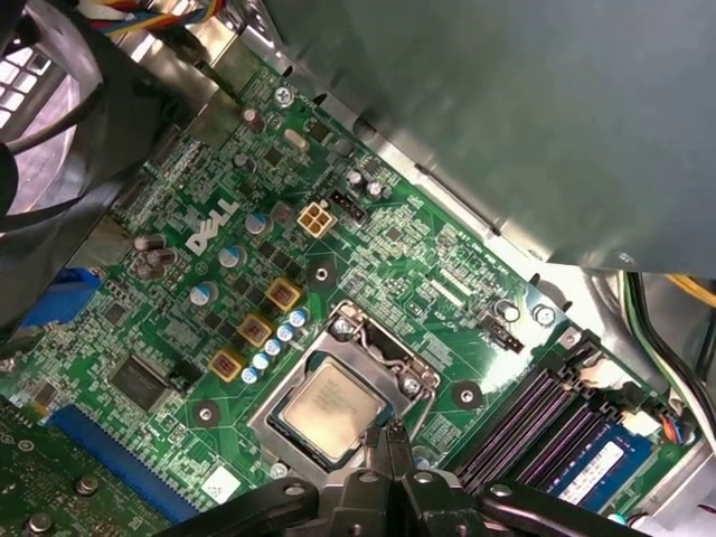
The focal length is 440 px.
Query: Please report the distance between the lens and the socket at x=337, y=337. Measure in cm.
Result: 17.3 cm.
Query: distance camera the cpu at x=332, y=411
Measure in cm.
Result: 17.1 cm.
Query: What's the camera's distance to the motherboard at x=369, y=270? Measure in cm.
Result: 17.3 cm.
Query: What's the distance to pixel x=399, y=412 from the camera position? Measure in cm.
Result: 17.1 cm.
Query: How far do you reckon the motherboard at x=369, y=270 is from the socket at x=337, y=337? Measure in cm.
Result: 2.9 cm.
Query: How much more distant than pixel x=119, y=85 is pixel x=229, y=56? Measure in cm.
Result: 4.6 cm.
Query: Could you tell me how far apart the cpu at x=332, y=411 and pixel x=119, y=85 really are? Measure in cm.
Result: 12.8 cm.
